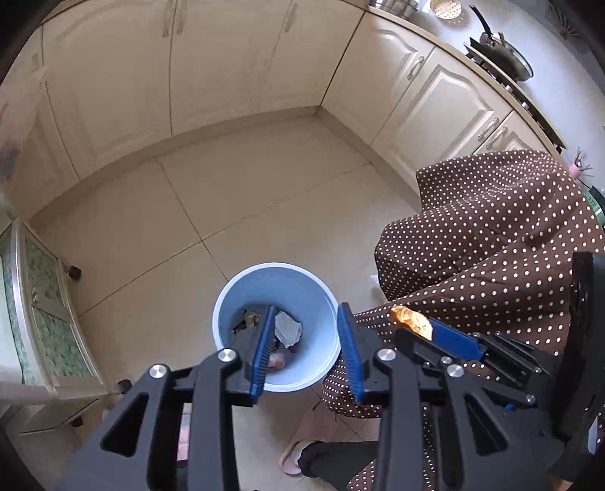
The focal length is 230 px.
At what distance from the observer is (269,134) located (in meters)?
1.031

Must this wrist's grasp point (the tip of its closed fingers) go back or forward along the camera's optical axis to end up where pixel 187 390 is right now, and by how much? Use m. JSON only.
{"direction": "back", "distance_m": 0.066}

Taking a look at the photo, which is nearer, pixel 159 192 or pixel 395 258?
pixel 395 258

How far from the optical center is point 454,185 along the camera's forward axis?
36.7 cm

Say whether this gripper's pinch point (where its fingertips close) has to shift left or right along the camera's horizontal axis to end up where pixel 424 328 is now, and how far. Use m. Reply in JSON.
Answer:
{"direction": "right", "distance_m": 0.092}

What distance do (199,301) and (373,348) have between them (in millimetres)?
635

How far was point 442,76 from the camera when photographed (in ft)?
2.053

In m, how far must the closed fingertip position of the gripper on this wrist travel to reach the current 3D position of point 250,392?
0.067

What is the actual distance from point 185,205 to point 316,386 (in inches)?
28.97

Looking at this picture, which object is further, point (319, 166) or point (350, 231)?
point (319, 166)

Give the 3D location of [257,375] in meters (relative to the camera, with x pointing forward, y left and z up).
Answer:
(0.077, 0.018, -0.046)

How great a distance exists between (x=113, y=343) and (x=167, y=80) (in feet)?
2.811

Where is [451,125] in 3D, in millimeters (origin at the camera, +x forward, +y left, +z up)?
(734, -623, 538)

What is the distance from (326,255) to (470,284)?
64.2cm

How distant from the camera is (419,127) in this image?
0.855m

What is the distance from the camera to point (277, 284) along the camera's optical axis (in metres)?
0.514

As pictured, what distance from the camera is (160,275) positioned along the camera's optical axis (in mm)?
610

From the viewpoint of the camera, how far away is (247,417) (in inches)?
20.13

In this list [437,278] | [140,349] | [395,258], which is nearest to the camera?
[437,278]

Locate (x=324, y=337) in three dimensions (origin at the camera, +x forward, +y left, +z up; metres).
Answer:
(0.481, -0.045, -0.183)

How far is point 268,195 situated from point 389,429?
86.8cm

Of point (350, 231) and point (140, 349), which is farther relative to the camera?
point (350, 231)

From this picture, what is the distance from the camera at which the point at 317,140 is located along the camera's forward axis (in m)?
1.120

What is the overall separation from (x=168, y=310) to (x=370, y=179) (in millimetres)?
1048

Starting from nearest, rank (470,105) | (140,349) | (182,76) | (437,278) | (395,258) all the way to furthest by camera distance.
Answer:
(437,278)
(395,258)
(140,349)
(182,76)
(470,105)

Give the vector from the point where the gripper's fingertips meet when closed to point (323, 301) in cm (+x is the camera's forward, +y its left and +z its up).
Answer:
(34.8, -3.9, -6.7)

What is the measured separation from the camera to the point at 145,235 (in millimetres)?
641
